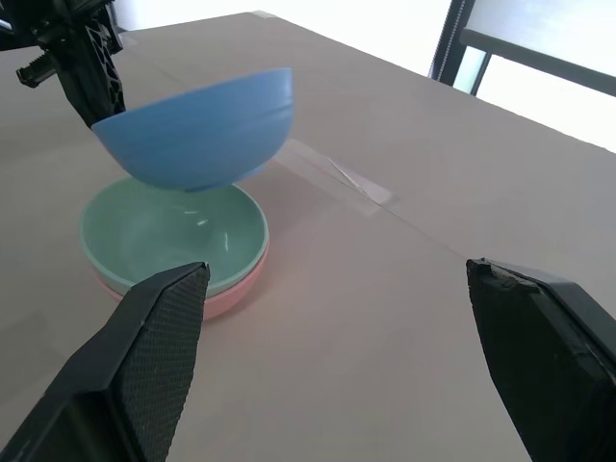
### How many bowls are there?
Three bowls.

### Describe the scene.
A blue bowl is held tilted by a black gripper above a pale green bowl, which sits inside a pink one on a plain grey-brown tabletop. Two dark gripper fingers reach in from the bottom corners. The background is very bright, with a dark frame at the upper right.

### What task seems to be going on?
Robot grippers seem to be stacking or unstacking bowls.

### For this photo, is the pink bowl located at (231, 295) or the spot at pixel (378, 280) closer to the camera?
The pink bowl located at (231, 295).

